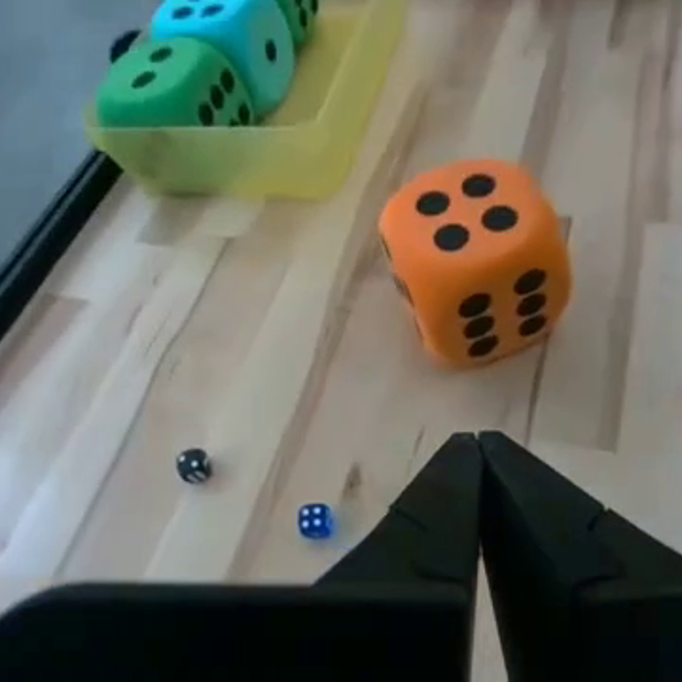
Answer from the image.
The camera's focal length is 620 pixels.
Jaw opening for the orange die at <468, 224>?
A. 9.5 inches
B. 3.2 inches
C. 5.5 inches
B.
